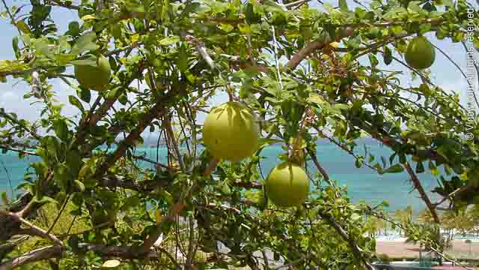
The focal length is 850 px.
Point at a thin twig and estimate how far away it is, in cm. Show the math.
Location: (276, 58)
Opposite edges: (272, 25), (281, 90)
Size in pixels = √((281 − 272)² + (90 − 25)²) = 66 px
Actual size ≈ 15.1 cm
Depth = focal length × actual size / size in pixels = 850 × 15.1 / 66 = 194.5 cm
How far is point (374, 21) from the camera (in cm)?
247.2
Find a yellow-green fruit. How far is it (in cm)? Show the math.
Location: (230, 132)
Opposite edges: (221, 105), (241, 159)
Size in pixels = √((241 − 221)² + (159 − 105)²) = 58 px
Actual size ≈ 13.7 cm
Depth = focal length × actual size / size in pixels = 850 × 13.7 / 58 = 200.8 cm
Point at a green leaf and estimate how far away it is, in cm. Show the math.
Location: (84, 43)
Opposite edges: (71, 53), (96, 35)
Size in pixels = √((96 − 71)² + (53 − 35)²) = 31 px
Actual size ≈ 7.7 cm
Depth = focal length × actual size / size in pixels = 850 × 7.7 / 31 = 211.1 cm
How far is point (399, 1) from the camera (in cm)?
259.5
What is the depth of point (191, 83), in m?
2.73
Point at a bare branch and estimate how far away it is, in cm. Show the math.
Location: (421, 192)
Opposite edges: (406, 163), (438, 223)
Size in pixels = √((438 − 406)² + (223 − 163)²) = 68 px
Actual size ≈ 22.1 cm
Depth = focal length × actual size / size in pixels = 850 × 22.1 / 68 = 276.2 cm
